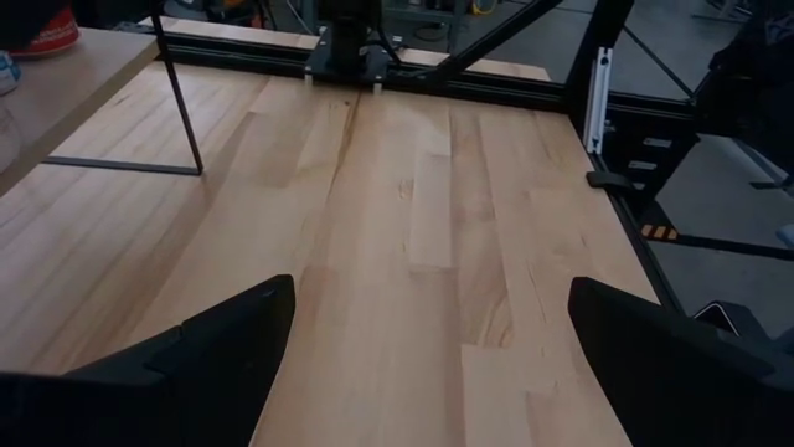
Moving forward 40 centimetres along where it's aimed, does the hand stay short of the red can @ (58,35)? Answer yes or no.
No

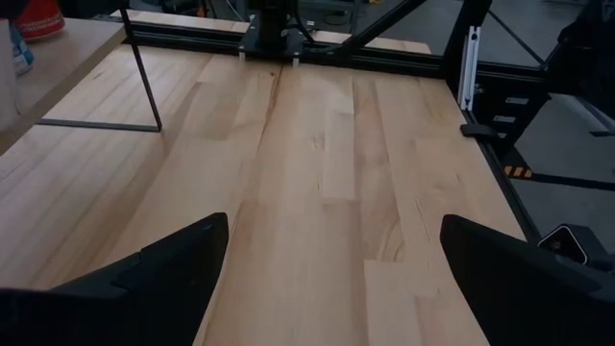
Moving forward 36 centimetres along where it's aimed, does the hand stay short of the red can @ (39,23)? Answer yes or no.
No

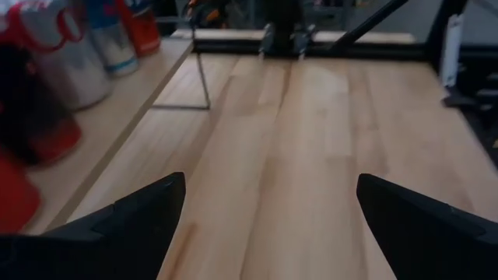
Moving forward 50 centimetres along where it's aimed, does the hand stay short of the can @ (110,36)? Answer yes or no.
No

